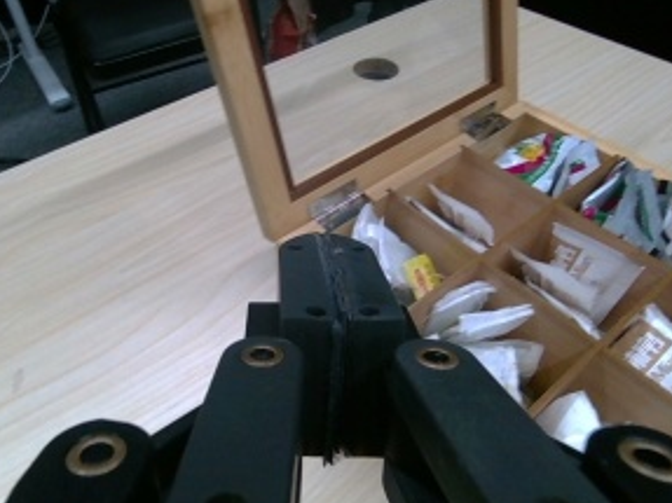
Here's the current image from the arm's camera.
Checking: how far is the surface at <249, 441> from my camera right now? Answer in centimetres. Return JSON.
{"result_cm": 5.6}
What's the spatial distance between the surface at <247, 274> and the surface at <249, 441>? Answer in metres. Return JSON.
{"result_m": 0.316}
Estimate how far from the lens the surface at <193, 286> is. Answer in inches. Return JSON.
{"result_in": 14.1}
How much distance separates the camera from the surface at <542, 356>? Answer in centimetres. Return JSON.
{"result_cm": 27.8}
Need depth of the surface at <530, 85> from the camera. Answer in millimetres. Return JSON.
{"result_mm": 549}
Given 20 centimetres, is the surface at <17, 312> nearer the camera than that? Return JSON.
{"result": false}
